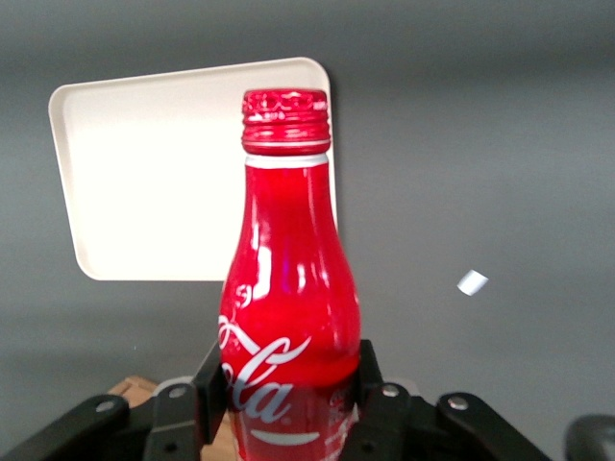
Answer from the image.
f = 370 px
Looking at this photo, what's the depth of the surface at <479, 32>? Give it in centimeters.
~39 centimeters
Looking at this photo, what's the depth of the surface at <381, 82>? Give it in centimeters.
~42 centimeters
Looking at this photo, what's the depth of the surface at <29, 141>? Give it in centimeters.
~51 centimeters
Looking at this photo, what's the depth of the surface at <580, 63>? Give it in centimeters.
~38 centimeters
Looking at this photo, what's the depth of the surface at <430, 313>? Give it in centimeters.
~46 centimeters
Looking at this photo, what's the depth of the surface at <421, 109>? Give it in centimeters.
~42 centimeters
